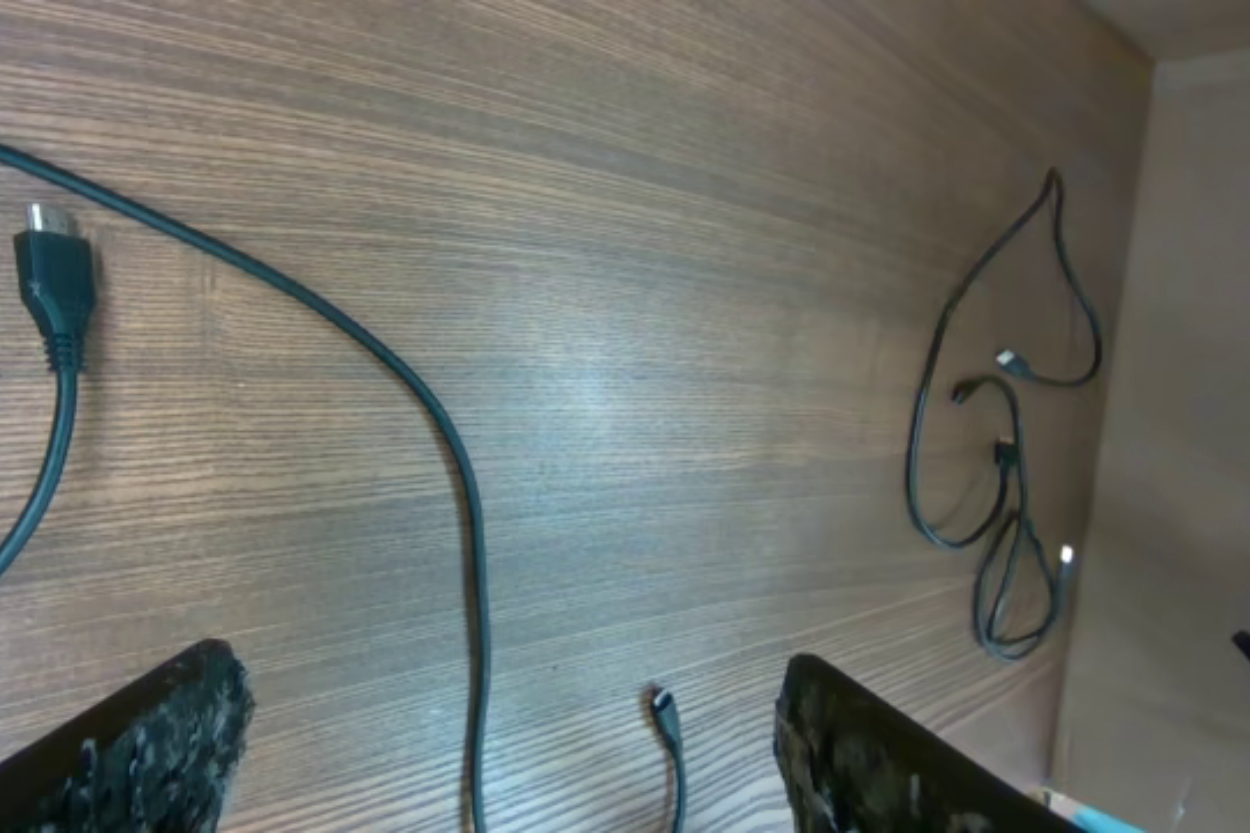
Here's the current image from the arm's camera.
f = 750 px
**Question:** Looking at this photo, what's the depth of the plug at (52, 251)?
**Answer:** 22.4 centimeters

